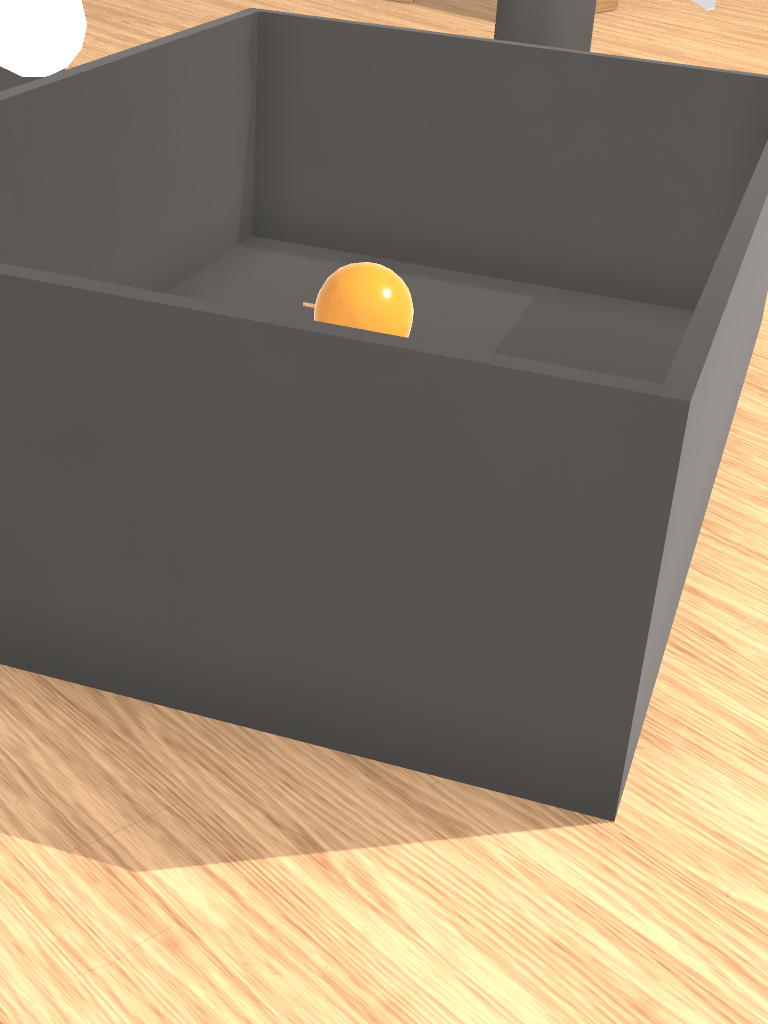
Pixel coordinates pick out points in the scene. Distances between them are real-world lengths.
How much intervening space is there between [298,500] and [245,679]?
84 millimetres

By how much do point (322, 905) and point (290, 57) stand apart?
74.2cm

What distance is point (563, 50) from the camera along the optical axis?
3.352ft

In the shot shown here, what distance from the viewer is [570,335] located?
3.298 feet

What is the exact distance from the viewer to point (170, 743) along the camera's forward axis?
1.892 feet

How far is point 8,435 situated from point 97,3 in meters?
1.646

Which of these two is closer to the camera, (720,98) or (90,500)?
(90,500)

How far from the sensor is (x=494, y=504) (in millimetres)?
513

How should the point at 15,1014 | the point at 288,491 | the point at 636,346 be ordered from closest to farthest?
the point at 15,1014, the point at 288,491, the point at 636,346

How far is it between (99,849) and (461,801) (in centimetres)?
13.4

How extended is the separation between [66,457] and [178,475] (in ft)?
0.151

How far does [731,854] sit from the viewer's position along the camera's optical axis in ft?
1.779

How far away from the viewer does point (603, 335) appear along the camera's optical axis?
101.0cm

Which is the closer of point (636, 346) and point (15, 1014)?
point (15, 1014)

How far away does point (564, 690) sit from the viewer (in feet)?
1.759

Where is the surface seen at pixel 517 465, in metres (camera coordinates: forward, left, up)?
(0.504, -0.045, 0.016)

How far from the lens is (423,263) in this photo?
1116mm

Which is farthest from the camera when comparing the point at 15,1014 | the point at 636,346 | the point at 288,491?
the point at 636,346

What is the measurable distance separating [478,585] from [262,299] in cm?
53.8

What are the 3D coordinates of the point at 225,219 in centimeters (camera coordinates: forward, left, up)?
(109.4, 11.6, 21.5)

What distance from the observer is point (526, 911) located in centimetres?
50.8

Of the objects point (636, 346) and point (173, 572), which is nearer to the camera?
point (173, 572)

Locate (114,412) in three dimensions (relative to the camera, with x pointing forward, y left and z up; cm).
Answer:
(54.6, 9.9, 3.6)
